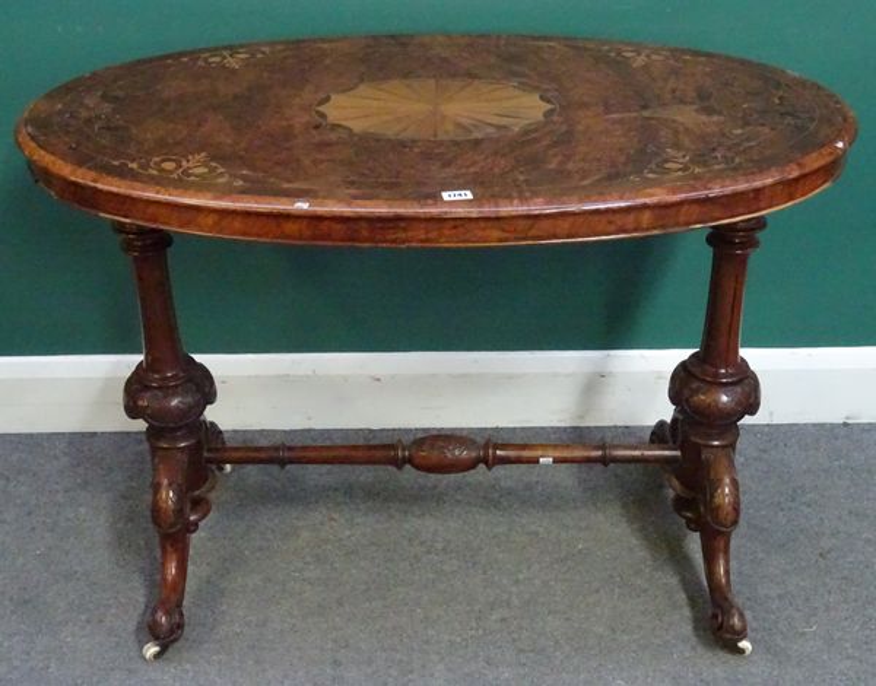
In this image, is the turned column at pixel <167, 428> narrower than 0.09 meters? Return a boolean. false
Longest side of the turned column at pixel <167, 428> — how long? 0.60 meters, roughly.
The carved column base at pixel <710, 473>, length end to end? I'd put the carved column base at pixel <710, 473> at 0.43 meters.
